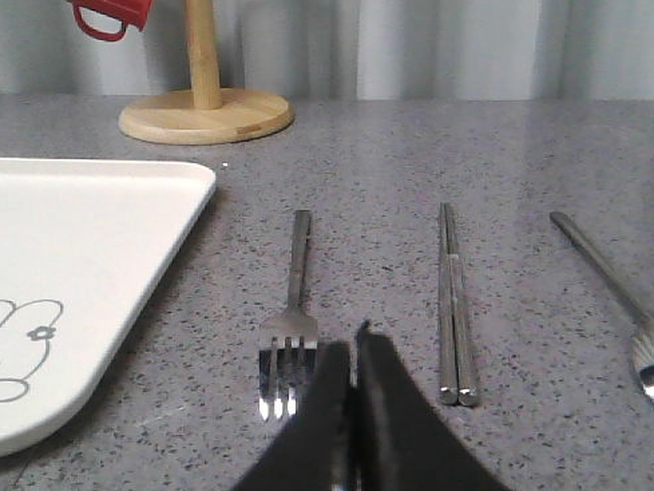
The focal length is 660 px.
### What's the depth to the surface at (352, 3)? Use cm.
61.3

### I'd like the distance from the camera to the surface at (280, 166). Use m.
0.482

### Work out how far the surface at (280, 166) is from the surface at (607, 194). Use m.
0.227

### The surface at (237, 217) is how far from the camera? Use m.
0.402

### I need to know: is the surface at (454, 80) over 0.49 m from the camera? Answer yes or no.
Yes.

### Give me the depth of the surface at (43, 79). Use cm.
68.3

